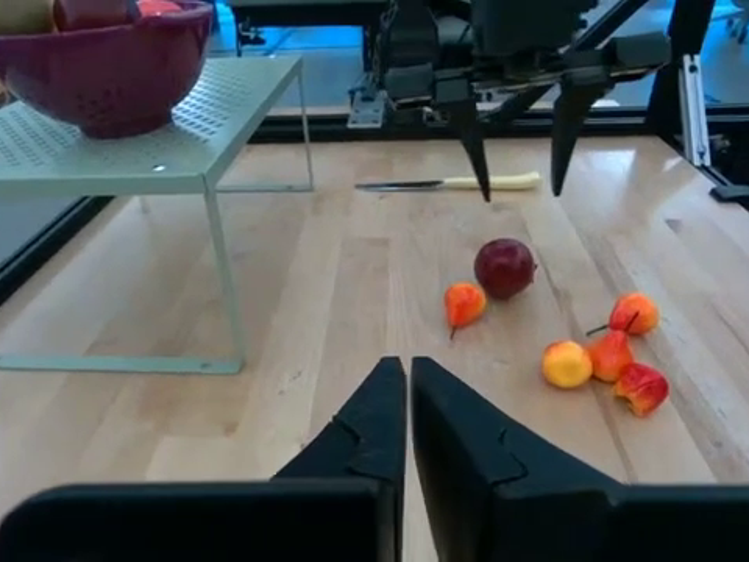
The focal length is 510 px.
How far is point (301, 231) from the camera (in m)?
0.532
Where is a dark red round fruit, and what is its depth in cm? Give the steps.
Pixel: (504, 259)
Opposite edges: (479, 283), (529, 250)
Apparent span = √((529 − 479)² + (283 − 250)²) = 60 px
Actual span ≈ 4.7 cm
Depth = focal length × actual span / apparent span = 510 × 4.7 / 60 = 40.0 cm
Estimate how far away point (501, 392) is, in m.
0.338
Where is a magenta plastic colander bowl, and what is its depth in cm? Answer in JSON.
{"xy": [106, 77], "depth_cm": 29.1}
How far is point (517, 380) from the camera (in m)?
0.347
